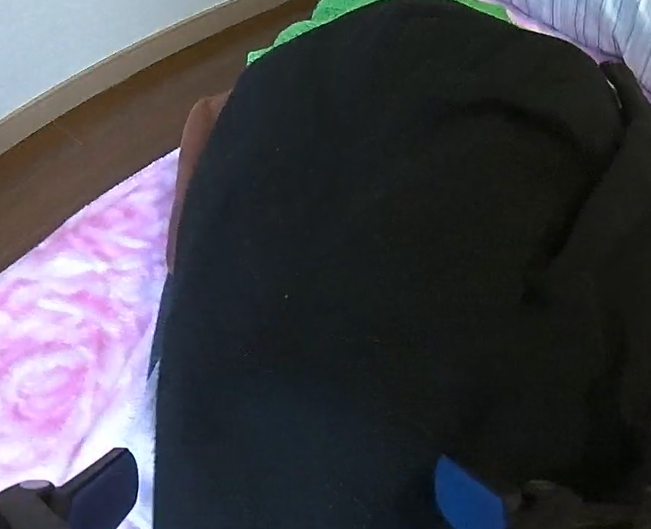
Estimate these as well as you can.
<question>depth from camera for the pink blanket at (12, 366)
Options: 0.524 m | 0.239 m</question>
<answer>0.239 m</answer>
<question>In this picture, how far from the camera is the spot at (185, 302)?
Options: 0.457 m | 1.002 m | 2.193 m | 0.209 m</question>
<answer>0.209 m</answer>
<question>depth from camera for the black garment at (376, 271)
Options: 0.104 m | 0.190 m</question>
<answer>0.190 m</answer>
